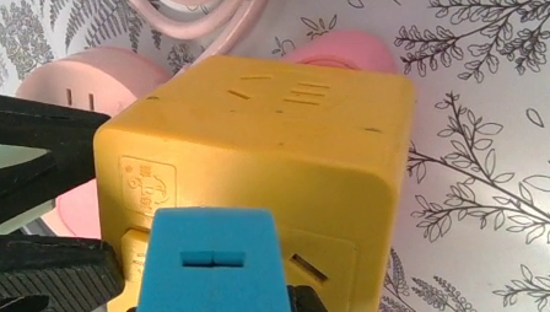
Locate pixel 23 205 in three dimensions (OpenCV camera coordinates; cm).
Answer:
(-7.2, 1.4, 14.2)

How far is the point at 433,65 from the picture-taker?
0.531 ft

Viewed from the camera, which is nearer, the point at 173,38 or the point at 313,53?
the point at 313,53

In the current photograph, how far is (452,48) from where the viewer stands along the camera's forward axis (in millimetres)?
157

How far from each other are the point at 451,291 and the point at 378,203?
0.104 meters

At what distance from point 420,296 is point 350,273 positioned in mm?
102

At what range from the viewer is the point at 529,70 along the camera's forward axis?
148mm

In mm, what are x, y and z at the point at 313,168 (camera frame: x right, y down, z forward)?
(6, 2, 92)

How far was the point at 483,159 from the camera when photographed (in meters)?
0.162

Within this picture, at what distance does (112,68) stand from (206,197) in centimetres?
13.1

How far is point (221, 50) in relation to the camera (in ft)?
0.652

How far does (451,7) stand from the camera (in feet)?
0.507

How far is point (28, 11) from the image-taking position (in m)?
0.305

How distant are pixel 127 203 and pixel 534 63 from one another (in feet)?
0.357

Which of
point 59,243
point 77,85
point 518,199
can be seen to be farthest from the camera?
point 77,85

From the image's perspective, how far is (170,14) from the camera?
22.6 centimetres

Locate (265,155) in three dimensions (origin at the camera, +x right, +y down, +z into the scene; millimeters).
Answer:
(-2, 0, 93)

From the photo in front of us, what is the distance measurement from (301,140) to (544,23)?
80 mm

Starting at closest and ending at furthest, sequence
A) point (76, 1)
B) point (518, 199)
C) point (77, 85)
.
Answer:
point (518, 199), point (77, 85), point (76, 1)

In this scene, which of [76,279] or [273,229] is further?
[76,279]

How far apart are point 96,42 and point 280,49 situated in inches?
4.82

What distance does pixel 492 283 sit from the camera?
0.171 metres

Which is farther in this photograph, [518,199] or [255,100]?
[518,199]
